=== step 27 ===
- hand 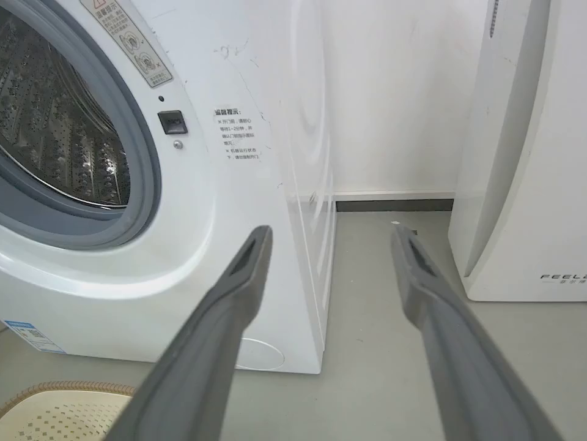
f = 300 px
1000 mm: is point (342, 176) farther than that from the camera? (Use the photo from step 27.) no
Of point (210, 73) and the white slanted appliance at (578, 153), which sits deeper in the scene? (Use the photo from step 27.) the white slanted appliance at (578, 153)
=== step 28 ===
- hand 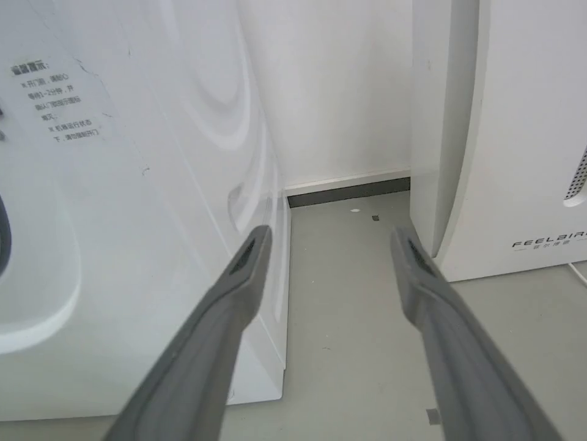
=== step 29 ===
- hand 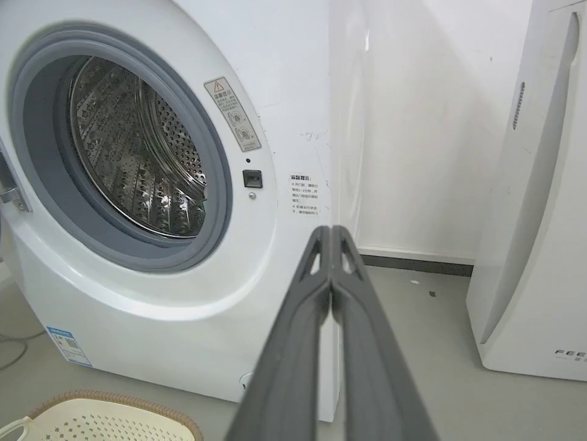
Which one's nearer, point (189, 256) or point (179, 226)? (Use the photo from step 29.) point (189, 256)
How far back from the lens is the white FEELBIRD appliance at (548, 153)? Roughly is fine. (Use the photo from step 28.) roughly 351 mm
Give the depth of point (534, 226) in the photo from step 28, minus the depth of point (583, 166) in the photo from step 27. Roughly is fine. 74 mm
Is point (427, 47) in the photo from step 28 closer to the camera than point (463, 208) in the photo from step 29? yes
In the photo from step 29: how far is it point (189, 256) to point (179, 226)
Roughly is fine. roughly 131 mm
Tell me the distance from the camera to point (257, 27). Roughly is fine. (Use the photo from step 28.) roughly 603 mm
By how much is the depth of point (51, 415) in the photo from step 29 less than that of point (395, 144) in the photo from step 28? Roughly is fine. 240 mm
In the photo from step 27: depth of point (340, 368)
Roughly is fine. roughly 557 mm
